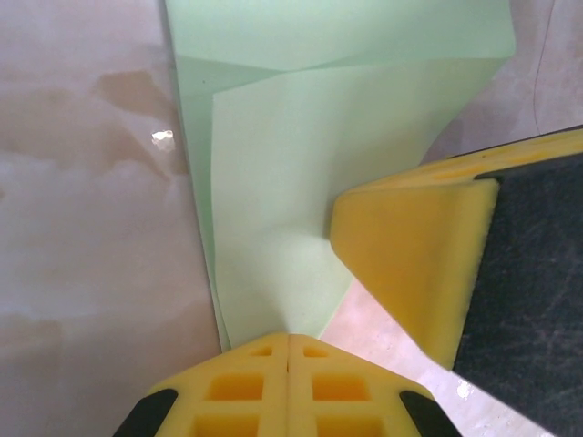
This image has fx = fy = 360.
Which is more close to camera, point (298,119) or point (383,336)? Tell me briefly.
Closer: point (298,119)

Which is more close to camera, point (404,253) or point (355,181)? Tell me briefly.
Closer: point (404,253)

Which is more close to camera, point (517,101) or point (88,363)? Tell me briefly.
Closer: point (88,363)

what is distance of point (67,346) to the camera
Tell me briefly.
Close to 68 millimeters.

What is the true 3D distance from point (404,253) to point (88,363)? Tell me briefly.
Approximately 65 millimeters.

